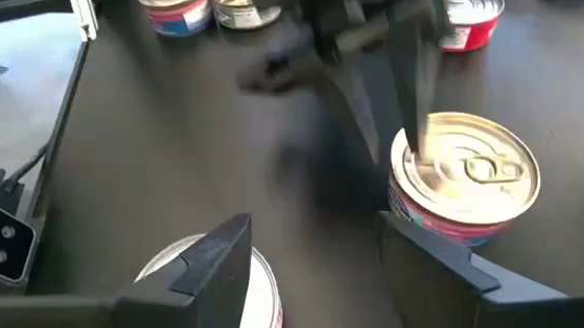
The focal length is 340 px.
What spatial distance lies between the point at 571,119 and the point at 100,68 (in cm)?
47.8

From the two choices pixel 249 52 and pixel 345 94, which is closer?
pixel 345 94

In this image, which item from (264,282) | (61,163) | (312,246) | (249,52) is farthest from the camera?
(249,52)

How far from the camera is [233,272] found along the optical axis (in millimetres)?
80

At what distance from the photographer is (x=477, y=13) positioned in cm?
33.0

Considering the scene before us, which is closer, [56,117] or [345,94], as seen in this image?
[345,94]

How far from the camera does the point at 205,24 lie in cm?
42.3

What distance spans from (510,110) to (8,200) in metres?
0.410

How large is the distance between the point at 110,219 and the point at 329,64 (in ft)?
0.674

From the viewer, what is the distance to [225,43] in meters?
0.401

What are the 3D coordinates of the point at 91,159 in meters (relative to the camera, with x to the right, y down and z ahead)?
(-0.185, -0.004, 0.307)

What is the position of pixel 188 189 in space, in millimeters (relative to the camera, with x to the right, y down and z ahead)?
(-85, 21, 275)

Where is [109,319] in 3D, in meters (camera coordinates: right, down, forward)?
(-0.019, 0.016, 0.034)

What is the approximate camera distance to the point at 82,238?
0.257 m

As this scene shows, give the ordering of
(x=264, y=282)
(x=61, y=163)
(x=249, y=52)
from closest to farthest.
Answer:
(x=264, y=282), (x=61, y=163), (x=249, y=52)

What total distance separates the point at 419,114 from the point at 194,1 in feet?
1.028

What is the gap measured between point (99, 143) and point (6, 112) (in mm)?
144

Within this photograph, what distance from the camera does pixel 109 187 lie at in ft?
0.933

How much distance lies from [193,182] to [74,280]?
110 mm

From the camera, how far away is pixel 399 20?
0.599 feet

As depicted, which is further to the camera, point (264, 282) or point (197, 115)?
point (197, 115)

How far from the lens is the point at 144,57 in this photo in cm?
39.9

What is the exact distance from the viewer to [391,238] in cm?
9.3
